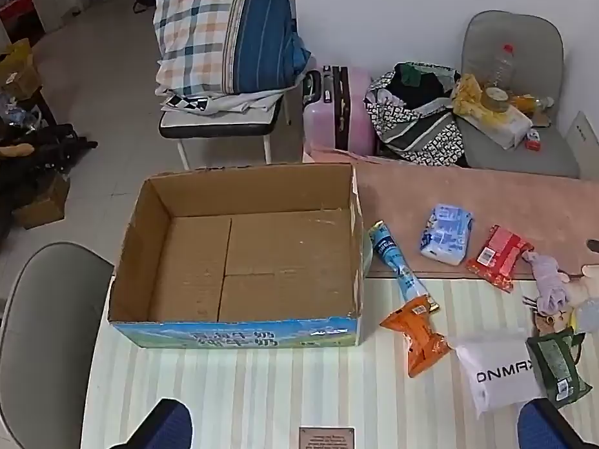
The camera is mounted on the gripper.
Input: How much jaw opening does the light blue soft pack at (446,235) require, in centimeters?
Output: 7.3 centimeters, roughly.
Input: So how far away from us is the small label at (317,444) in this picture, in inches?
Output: Somewhere near 19.8 inches.
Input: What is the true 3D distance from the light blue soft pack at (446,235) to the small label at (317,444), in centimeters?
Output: About 38.2 centimeters, straight-line.
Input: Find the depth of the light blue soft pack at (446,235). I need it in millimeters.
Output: About 633 millimeters from the camera.
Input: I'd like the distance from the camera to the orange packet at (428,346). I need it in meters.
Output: Depth: 0.532 meters.
